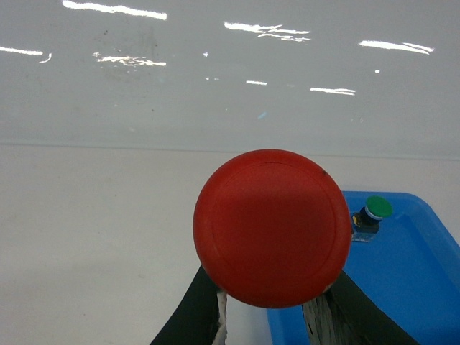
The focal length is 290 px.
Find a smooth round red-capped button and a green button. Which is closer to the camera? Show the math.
Smooth round red-capped button: pixel (272, 224), depth ≈ 6.6 cm
Green button: pixel (377, 205), depth ≈ 42.7 cm
Depths: 6.6 < 42.7
Closer: smooth round red-capped button
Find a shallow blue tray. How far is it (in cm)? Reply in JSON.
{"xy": [407, 269], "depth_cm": 44.8}
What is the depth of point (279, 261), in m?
0.064
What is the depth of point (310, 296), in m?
0.064
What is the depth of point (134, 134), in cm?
55.2
